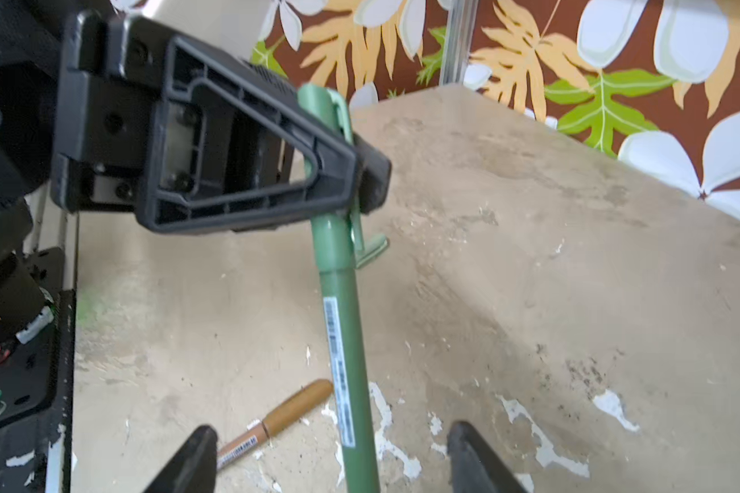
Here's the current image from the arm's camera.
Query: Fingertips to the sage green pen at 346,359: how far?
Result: ~27 mm.
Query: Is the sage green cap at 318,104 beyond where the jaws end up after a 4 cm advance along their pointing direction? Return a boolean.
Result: True
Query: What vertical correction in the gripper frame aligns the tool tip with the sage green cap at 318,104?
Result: Up: 64 mm.
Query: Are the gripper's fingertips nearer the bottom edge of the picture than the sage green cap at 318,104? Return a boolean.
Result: True.
